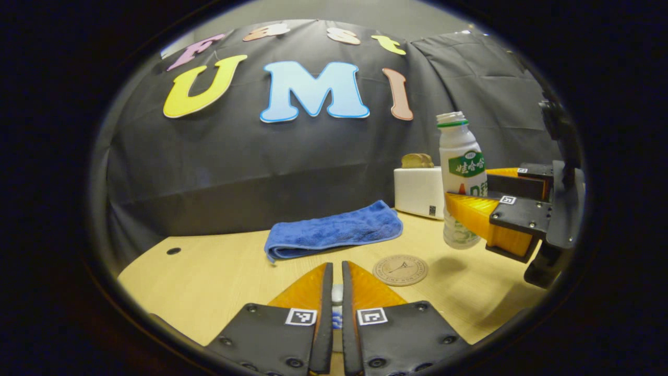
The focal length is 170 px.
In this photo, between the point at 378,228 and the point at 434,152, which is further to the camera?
the point at 434,152

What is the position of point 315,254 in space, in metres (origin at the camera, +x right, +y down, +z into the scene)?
(-0.054, 0.166, 0.371)

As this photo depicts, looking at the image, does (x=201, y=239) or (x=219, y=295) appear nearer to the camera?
(x=219, y=295)

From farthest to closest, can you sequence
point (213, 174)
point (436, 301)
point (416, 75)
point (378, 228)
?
point (416, 75), point (213, 174), point (378, 228), point (436, 301)

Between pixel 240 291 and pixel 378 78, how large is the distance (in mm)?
936

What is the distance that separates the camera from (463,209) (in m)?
0.14

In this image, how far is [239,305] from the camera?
0.17 m

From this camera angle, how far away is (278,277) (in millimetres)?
280

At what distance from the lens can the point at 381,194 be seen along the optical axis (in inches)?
26.69

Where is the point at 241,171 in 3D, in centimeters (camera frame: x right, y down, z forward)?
(-32.9, -8.2, 50.3)

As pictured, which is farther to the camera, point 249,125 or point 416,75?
point 416,75

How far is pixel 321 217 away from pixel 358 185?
0.644 ft

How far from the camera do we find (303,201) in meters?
0.59

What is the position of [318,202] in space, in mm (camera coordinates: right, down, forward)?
(-71, 44, 607)

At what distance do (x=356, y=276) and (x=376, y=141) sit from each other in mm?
613

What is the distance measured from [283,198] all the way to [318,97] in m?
0.44

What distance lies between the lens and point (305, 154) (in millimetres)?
564

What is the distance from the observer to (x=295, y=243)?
367 millimetres

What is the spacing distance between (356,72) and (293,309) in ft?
2.70

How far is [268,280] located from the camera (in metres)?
0.27

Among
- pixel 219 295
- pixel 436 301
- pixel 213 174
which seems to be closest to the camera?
pixel 436 301

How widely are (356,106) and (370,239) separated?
54.4 centimetres

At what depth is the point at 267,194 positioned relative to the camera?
54.6 cm
